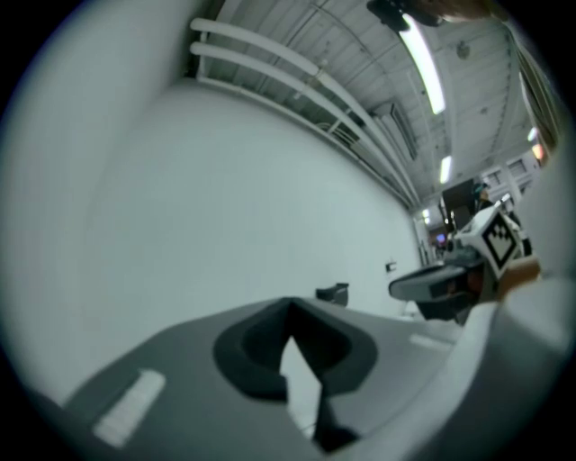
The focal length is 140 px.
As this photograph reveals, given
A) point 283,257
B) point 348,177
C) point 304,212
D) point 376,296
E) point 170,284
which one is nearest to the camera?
point 170,284

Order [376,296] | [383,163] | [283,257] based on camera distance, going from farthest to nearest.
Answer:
[383,163], [376,296], [283,257]

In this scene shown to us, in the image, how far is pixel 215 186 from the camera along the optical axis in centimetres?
54.4

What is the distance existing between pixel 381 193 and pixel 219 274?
254.2cm

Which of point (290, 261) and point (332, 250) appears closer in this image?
point (290, 261)

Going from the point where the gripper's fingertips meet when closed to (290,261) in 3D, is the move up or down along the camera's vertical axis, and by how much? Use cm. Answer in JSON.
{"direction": "down", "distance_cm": 9.8}

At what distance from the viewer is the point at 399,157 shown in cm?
174.7

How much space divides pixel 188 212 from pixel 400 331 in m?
0.621

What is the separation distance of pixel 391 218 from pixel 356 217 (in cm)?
130.6

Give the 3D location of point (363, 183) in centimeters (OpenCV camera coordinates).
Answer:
(97.2, -62.8, 160.4)

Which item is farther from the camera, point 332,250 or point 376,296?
point 376,296

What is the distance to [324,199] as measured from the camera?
970 mm

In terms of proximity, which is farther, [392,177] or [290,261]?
[392,177]

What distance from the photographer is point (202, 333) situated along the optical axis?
1.93 inches

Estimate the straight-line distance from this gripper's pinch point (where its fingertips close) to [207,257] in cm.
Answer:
47.3

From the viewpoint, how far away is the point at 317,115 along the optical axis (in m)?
1.160

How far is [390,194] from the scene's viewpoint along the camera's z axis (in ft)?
8.023

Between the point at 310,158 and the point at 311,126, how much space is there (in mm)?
413

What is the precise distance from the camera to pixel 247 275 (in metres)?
0.526

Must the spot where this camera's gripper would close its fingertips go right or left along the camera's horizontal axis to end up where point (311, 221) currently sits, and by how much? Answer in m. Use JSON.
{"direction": "right", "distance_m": 0.130}

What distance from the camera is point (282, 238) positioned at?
26.35 inches

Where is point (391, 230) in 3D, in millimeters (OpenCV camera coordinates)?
(1531, 2, 1763)

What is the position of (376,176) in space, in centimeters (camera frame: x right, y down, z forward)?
(154.4, -97.1, 206.0)

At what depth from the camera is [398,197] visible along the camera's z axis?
291.8 cm

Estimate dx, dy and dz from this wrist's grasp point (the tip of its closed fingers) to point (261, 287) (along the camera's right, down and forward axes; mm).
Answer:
(-126, 188, 432)

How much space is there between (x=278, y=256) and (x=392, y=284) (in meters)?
0.520

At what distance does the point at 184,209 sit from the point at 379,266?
5.254 ft
